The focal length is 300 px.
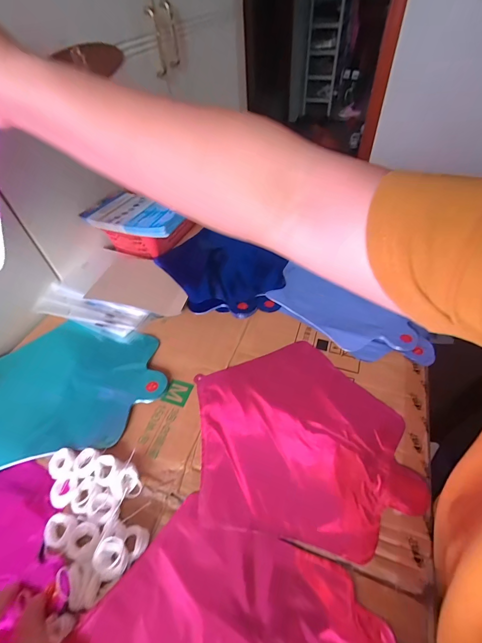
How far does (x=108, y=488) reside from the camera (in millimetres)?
317

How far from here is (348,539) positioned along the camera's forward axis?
0.938 ft

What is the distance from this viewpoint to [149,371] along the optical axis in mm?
406

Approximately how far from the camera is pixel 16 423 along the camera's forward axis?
1.236 feet

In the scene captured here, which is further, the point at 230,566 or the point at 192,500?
the point at 192,500

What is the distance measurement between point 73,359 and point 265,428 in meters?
0.289

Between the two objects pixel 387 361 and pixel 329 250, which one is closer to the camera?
pixel 329 250

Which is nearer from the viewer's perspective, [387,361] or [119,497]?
[119,497]

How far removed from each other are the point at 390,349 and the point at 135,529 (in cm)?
37.3

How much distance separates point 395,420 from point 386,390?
0.129 feet

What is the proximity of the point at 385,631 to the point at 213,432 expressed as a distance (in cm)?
22.2

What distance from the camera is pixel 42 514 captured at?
31.2 centimetres

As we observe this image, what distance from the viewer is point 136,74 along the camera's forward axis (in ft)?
2.202

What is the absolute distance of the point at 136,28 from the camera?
0.595 m

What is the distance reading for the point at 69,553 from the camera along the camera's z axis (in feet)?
0.921

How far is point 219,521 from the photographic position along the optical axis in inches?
11.52

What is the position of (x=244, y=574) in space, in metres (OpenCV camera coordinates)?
(0.003, 0.224, 0.267)

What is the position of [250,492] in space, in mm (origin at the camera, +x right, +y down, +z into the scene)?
(10, 179, 316)

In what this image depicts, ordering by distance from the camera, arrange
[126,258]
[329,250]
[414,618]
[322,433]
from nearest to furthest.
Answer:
[329,250] → [414,618] → [322,433] → [126,258]

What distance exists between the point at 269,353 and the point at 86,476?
0.849 feet

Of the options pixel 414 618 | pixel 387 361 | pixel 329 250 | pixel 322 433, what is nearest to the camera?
pixel 329 250

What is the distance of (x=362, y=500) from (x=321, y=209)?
28.5 centimetres

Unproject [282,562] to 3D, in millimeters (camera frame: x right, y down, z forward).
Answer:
(38, 219, 275)
